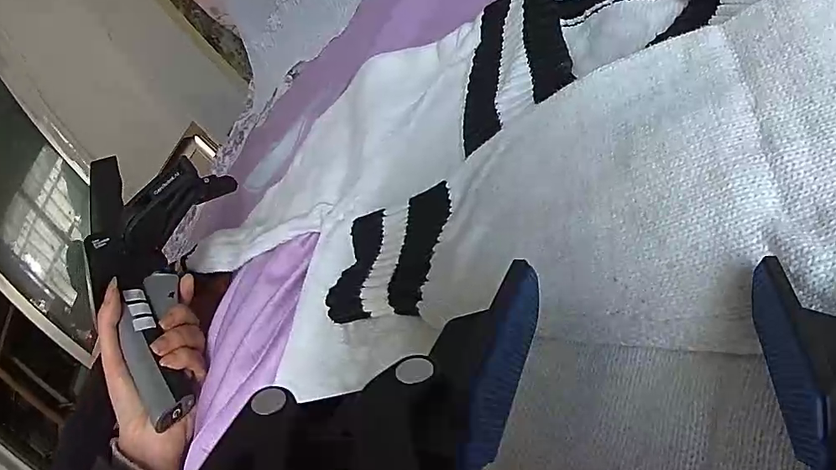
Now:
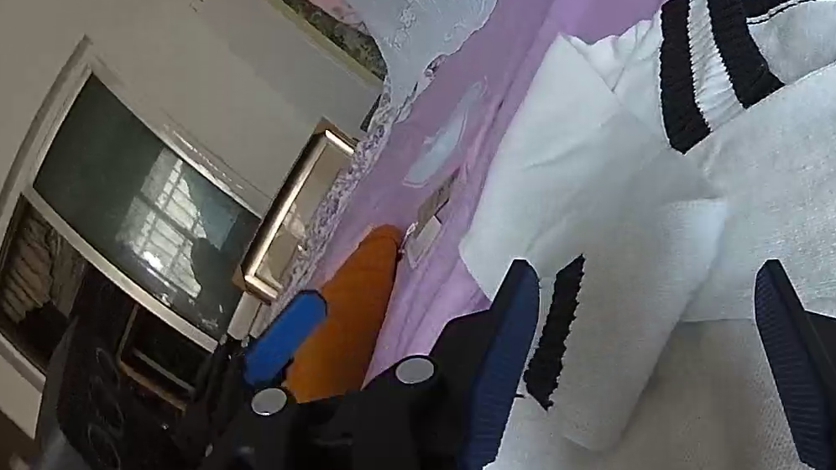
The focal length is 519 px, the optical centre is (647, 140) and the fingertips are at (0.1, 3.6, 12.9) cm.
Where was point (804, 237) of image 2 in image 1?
[564, 242]
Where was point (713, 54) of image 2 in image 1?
[520, 54]
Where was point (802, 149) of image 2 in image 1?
[577, 148]
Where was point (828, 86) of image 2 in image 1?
[616, 80]
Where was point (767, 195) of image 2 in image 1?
[535, 195]
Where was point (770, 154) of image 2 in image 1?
[545, 152]
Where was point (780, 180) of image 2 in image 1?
[550, 180]
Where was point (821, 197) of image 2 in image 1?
[587, 199]
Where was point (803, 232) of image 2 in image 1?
[564, 237]
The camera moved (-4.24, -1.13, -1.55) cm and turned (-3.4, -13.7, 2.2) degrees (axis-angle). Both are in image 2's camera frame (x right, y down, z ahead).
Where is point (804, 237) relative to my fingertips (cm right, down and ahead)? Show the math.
In image 1: (564, 242)
Lens distortion: too large to triangulate
Depth by eye ~ 17.3 cm
Right of the camera ~ 5.5 cm
Down from the camera ~ 3.4 cm
From the fingertips = (right, down, depth) - fingertips = (5.5, 3.4, 17.3) - (0.1, 3.6, 12.9) = (5.4, -0.2, 4.4) cm
Between the fingers? no
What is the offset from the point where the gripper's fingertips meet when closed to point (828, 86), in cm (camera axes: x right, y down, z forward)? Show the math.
In image 1: (616, 80)
Lens distortion: too large to triangulate
Depth by eye ~ 20.6 cm
Right of the camera ~ 7.5 cm
Down from the camera ~ -2.3 cm
From the fingertips = (right, down, depth) - fingertips = (7.5, -2.3, 20.6) - (0.1, 3.6, 12.9) = (7.4, -5.9, 7.7) cm
Between the fingers? no
